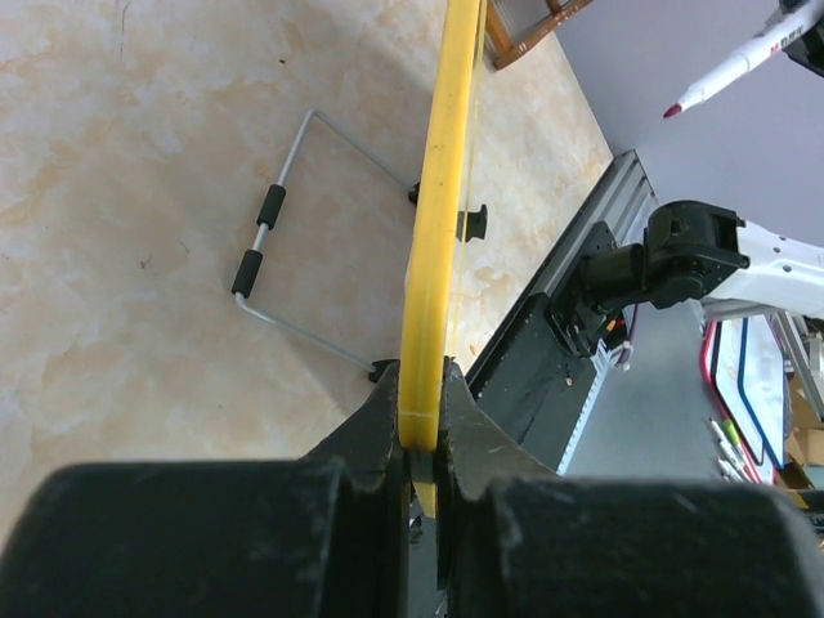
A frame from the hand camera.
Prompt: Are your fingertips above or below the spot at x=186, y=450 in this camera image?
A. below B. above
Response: B.

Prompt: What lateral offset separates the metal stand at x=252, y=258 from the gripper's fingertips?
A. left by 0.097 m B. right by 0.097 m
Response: A.

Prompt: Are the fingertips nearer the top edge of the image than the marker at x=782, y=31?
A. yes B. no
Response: B.

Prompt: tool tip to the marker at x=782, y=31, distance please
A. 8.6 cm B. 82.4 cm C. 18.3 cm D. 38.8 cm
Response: C.

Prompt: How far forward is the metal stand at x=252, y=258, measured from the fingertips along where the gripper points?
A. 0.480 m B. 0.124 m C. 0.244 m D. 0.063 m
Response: B.

